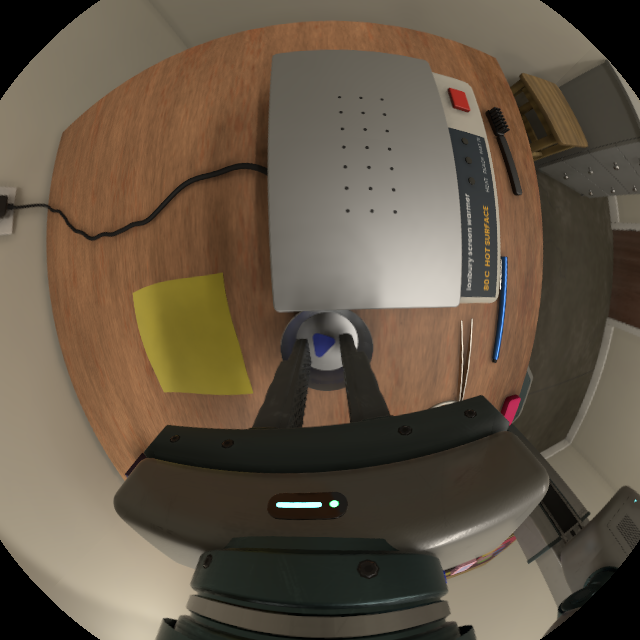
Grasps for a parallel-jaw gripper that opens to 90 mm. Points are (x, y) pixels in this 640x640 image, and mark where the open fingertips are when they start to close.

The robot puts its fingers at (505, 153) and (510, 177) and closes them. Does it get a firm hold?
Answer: No

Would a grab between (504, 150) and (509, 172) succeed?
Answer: No

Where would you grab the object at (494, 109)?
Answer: [[482, 132], [513, 133]]

